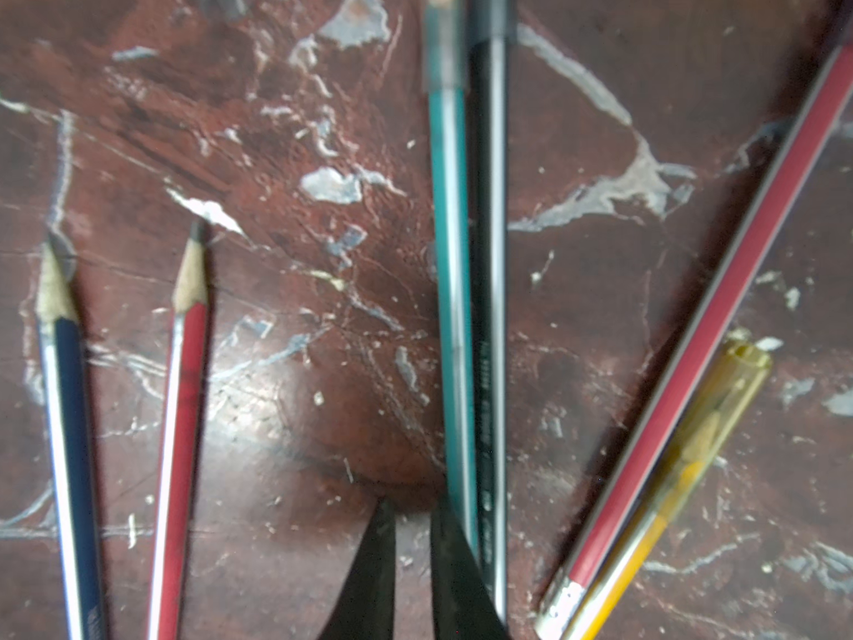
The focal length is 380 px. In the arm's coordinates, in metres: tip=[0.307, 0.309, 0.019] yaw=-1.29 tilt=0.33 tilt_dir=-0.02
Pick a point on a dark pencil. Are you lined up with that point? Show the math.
Dark pencil: pixel (56, 312)
Where the gripper would land: (411, 500)
Offset right in the image ≈ -0.077 m
Offset up in the image ≈ 0.050 m
Image right, in the arm's axes = (cos(yaw), sin(yaw)) = (cos(-1.29), sin(-1.29)) = (0.277, -0.961)
Image up, in the arm's axes = (-sin(yaw), cos(yaw)) = (0.961, 0.277)
Move = offset right × image right + offset up × image up = -0.077 × (0.277, -0.961) + 0.050 × (0.961, 0.277) = (0.027, 0.088) m
Goal = tip + move = (0.307, 0.309) + (0.027, 0.088) = (0.334, 0.397) m
Length of the move = √(0.027² + 0.088²) = 0.092 m
Lined up (within 0.02 m)? 0.092 ≥ 0.02, so no
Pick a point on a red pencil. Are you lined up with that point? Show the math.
Red pencil: pixel (189, 294)
Where the gripper would land: (411, 500)
Offset right in the image ≈ -0.050 m
Offset up in the image ≈ 0.053 m
Image right, in the arm's axes = (cos(yaw), sin(yaw)) = (cos(-1.29), sin(-1.29)) = (0.277, -0.961)
Image up, in the arm's axes = (-sin(yaw), cos(yaw)) = (0.961, 0.277)
Move = offset right × image right + offset up × image up = -0.050 × (0.277, -0.961) + 0.053 × (0.961, 0.277) = (0.037, 0.063) m
Goal = tip + move = (0.307, 0.309) + (0.037, 0.063) = (0.344, 0.372) m
Length of the move = √(0.037² + 0.063²) = 0.073 m
Lined up (within 0.02 m)? 0.073 ≥ 0.02, so no
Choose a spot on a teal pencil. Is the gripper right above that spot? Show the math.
Teal pencil: pixel (444, 28)
Where the gripper would land: (411, 500)
Offset right in the image ≈ 0.005 m
Offset up in the image ≈ 0.103 m
Image right, in the arm's axes = (cos(yaw), sin(yaw)) = (cos(-1.29), sin(-1.29)) = (0.277, -0.961)
Image up, in the arm's axes = (-sin(yaw), cos(yaw)) = (0.961, 0.277)
Move = offset right × image right + offset up × image up = 0.005 × (0.277, -0.961) + 0.103 × (0.961, 0.277) = (0.100, 0.024) m
Goal = tip + move = (0.307, 0.309) + (0.100, 0.024) = (0.407, 0.333) m
Length of the move = √(0.100² + 0.024²) = 0.103 m
Lined up (within 0.02 m)? 0.103 ≥ 0.02, so no
